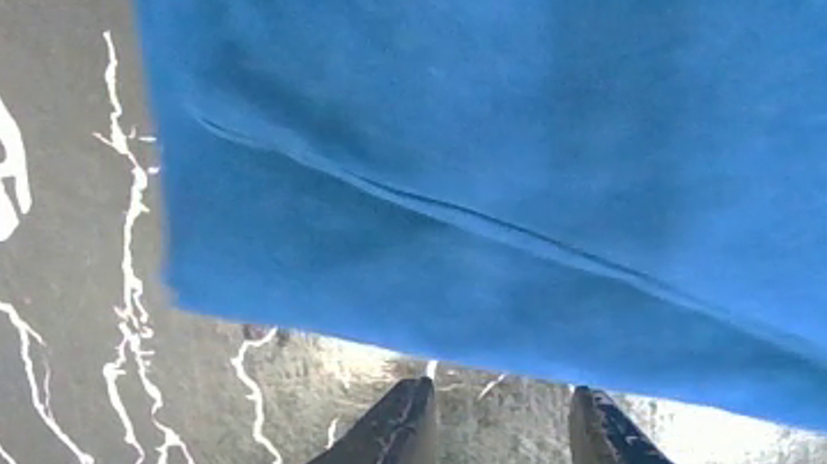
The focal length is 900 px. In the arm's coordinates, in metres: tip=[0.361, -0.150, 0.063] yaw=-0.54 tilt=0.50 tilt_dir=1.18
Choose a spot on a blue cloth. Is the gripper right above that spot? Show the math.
Blue cloth: pixel (782, 79)
Going straight down, the gripper lands at: (520, 316)
Offset right in the picture ≈ 0.046 m
Offset up in the picture ≈ 0.051 m
Picture right, in the arm's axes = (cos(yaw), sin(yaw)) = (cos(-0.54), sin(-0.54)) = (0.858, -0.514)
Picture up, in the arm's axes = (-sin(yaw), cos(yaw)) = (0.514, 0.858)
Move = offset right × picture right + offset up × picture up = 0.046 × (0.858, -0.514) + 0.051 × (0.514, 0.858) = (0.066, 0.020) m
New position = tip + move = (0.361, -0.150) + (0.066, 0.020) = (0.427, -0.130) m
Length of the move = √(0.066² + 0.020²) = 0.069 m
Lined up (within 0.02 m)? 0.069 ≥ 0.02, so no
